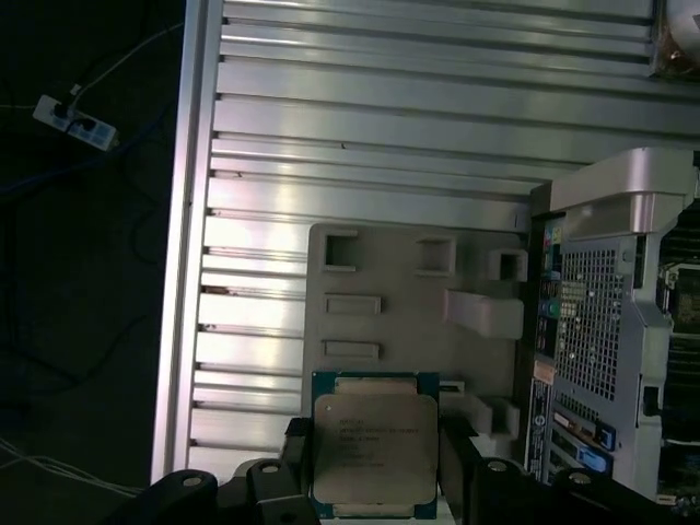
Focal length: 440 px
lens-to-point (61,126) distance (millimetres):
1220
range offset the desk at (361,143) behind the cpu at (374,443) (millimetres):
300
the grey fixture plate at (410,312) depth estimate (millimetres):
441
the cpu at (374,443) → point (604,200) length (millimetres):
276
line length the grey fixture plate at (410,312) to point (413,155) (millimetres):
161
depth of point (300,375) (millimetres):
445
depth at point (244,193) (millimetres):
444
